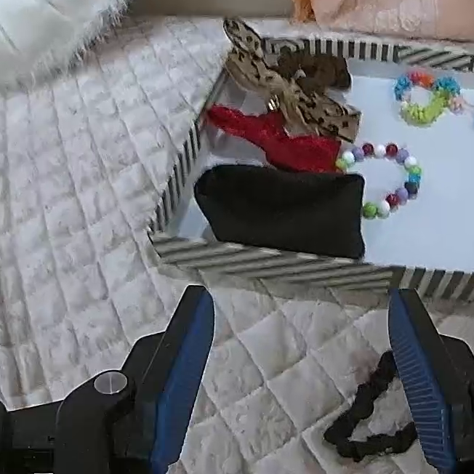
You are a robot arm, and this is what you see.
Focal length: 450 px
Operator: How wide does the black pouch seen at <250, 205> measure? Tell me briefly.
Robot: About 1.8 in across.
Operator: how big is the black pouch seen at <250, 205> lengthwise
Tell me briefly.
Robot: Around 3.9 in long.
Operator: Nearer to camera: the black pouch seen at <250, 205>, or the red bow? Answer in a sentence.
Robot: The nearer one is the black pouch.
